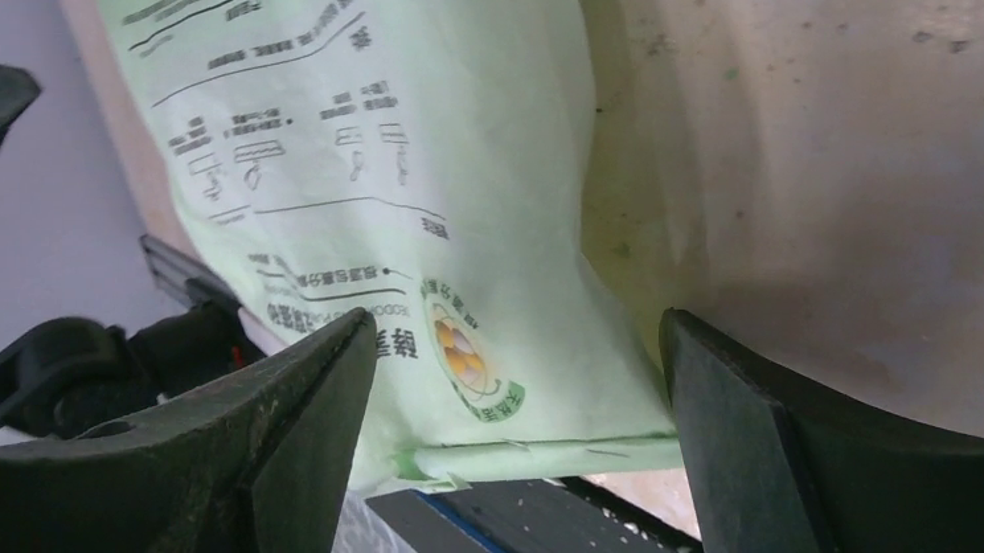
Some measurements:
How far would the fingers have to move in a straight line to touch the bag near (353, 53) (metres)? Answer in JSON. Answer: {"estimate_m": 0.08}
